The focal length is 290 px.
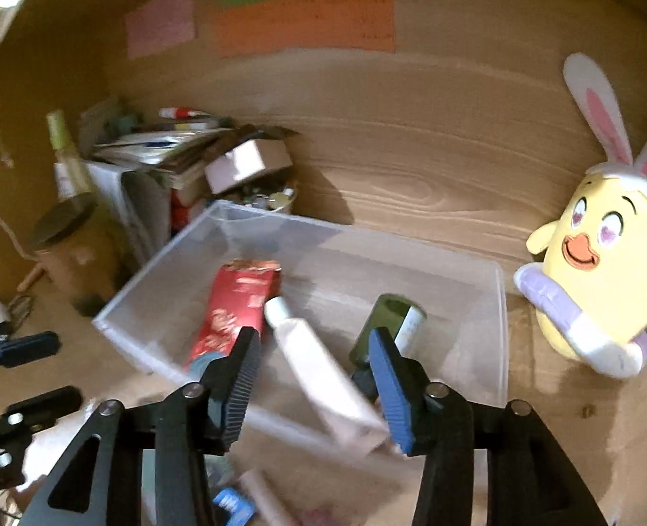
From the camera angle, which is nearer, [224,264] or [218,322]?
[218,322]

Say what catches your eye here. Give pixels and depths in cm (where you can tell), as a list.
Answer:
- red packet (238, 309): 23.7 cm
- clear bin (501, 328)

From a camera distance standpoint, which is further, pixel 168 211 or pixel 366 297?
pixel 168 211

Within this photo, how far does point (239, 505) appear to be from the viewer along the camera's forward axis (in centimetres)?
13.0

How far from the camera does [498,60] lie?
0.18 meters

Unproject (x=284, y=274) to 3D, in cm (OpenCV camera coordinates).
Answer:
(-4.0, 1.2, 29.3)

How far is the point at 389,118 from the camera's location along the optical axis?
267 millimetres

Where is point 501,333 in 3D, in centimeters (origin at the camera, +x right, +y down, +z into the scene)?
(10.9, 4.3, 15.0)

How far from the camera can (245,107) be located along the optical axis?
1.007 feet

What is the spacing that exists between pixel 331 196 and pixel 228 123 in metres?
0.16

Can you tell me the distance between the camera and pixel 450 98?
22.9 centimetres

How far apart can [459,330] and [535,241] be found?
0.480ft

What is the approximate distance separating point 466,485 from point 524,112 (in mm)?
301

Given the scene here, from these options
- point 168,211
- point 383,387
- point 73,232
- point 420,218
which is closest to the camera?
point 383,387

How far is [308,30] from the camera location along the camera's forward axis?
226 millimetres

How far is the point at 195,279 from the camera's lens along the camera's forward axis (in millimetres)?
248

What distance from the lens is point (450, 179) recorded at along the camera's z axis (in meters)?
0.28

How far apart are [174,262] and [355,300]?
16.5 cm
